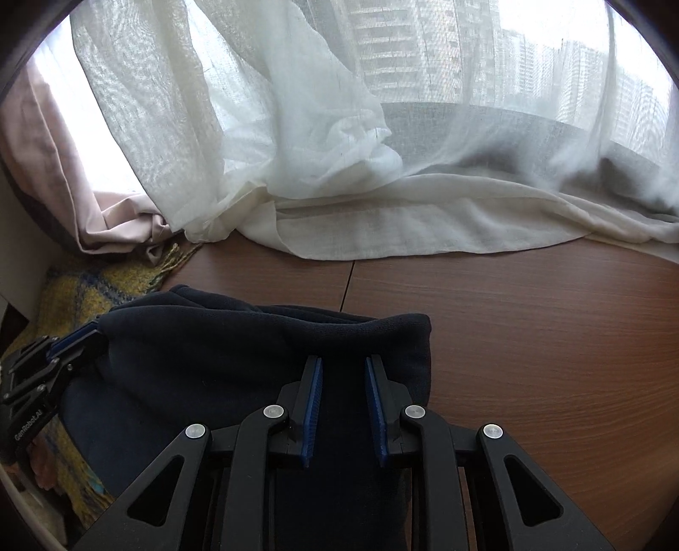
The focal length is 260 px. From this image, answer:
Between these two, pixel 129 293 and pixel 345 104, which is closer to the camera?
pixel 345 104

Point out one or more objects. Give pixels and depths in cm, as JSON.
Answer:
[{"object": "dark pants", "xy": [221, 356], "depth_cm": 11.3}, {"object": "brown table", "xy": [530, 339], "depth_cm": 18.5}]

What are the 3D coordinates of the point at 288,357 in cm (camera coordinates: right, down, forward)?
(-2.5, 3.1, 11.6)

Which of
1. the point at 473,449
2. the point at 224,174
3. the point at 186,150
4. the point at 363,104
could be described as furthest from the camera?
the point at 224,174

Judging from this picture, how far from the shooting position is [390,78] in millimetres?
228

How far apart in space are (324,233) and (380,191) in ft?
0.287

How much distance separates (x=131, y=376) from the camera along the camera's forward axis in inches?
4.41

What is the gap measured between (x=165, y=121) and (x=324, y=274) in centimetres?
24.7

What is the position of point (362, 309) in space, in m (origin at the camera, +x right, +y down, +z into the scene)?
(0.018, 0.018, 0.241)

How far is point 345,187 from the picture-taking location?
0.286 metres

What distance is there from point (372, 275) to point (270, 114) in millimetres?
215

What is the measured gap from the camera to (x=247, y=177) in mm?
325

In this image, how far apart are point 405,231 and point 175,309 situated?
0.239m

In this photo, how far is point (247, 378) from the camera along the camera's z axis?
0.113 metres

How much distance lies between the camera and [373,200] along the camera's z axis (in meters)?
0.309

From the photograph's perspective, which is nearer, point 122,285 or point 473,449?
point 473,449

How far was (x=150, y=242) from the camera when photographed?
1.197 ft

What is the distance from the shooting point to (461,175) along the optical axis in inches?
10.58
